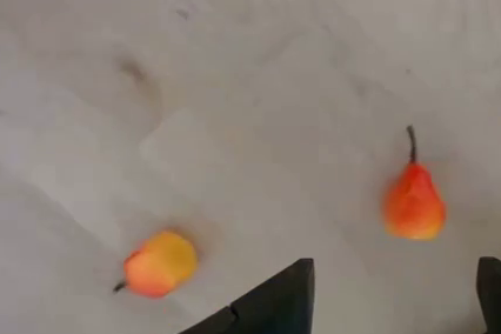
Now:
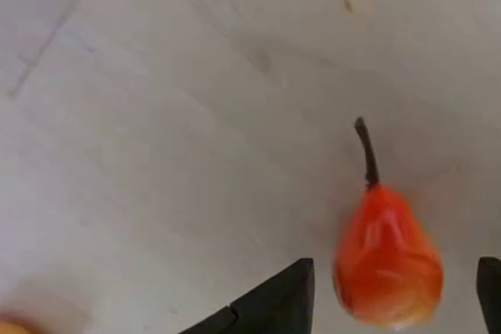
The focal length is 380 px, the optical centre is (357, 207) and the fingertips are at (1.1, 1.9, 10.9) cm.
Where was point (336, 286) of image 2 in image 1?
[385, 213]
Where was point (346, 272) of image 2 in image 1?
[393, 203]
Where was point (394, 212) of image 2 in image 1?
[423, 175]
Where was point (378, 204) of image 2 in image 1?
[415, 170]
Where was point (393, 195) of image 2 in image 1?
[423, 167]
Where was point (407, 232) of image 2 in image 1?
[430, 184]
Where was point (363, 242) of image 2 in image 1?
[407, 190]
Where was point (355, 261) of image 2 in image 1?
[399, 201]
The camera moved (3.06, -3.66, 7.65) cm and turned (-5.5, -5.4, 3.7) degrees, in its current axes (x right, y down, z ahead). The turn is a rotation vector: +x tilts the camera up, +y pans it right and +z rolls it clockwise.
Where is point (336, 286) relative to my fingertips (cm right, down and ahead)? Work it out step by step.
Match in image 1: (385, 213)
Lens distortion: small
With the camera's turn undone = (385, 213) rotated by (5.5, 5.4, -3.7) degrees = (421, 173)
Disparity in y = 173 - 286 = -113 px
Pixels from centre = 173 - 207 = -34 px
Depth = (focal length * move down - pixels from centre * move ahead) / disparity = (380 * (-3.66) - (-34) * 7.65) / (-113) = (-1390.8 - (-260.1)) / (-113) = -1130.7 / (-113) = 10.0 cm
Right of the camera = (x - centre x) * depth / focal length = (336 - 357) * 10.0 / 380 = -0.6 cm
Down from the camera = (y - centre y) * depth / focal length = (286 - 207) * 10.0 / 380 = 2.1 cm
From the fingertips = (right, down, depth) - fingertips = (-0.6, 2.1, 10.0) - (1.1, 1.9, 10.9) = (-1.7, 0.2, -0.9) cm
If I closed now, would that point be between the fingertips? yes
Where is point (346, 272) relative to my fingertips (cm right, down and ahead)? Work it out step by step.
Match in image 1: (393, 203)
Lens distortion: small
With the camera's turn undone = (393, 203) rotated by (5.5, 5.4, -3.7) degrees = (428, 163)
Disparity in y = 163 - 272 = -109 px
Pixels from centre = 163 - 207 = -44 px
Depth = (focal length * move down - pixels from centre * move ahead) / disparity = (380 * (-3.66) - (-44) * 7.65) / (-109) = (-1390.8 - (-336.6)) / (-109) = -1054.2 / (-109) = 9.7 cm
Right of the camera = (x - centre x) * depth / focal length = (346 - 357) * 9.7 / 380 = -0.3 cm
Down from the camera = (y - centre y) * depth / focal length = (272 - 207) * 9.7 / 380 = 1.7 cm
From the fingertips = (right, down, depth) - fingertips = (-0.3, 1.7, 9.7) - (1.1, 1.9, 10.9) = (-1.4, -0.2, -1.2) cm
If I closed now, would that point be between the fingertips? yes
